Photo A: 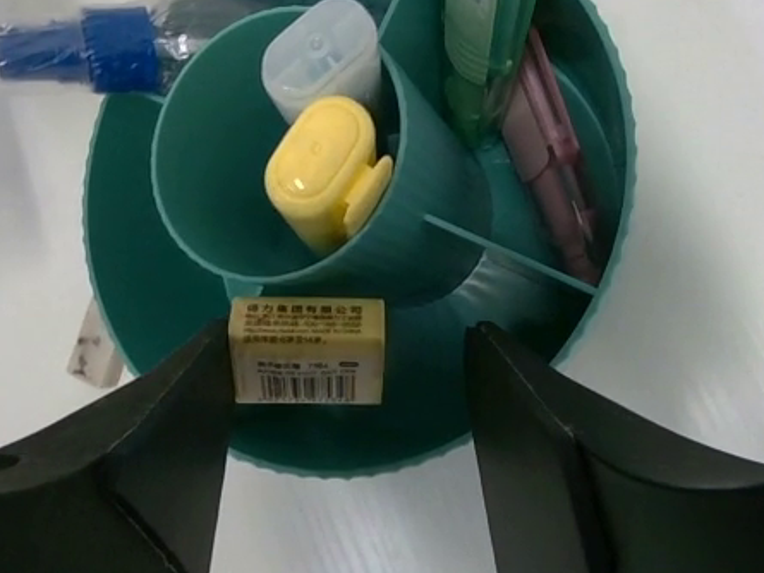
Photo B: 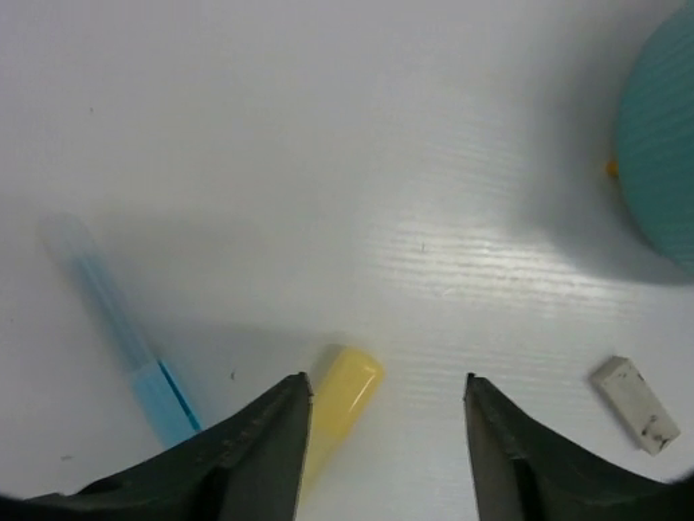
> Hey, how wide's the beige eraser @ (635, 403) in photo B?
2.2cm
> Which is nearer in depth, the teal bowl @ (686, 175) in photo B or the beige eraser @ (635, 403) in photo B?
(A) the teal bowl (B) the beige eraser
(A)
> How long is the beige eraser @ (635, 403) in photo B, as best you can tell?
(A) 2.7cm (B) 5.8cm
(B)
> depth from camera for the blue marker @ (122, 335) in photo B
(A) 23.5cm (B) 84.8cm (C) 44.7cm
(A)
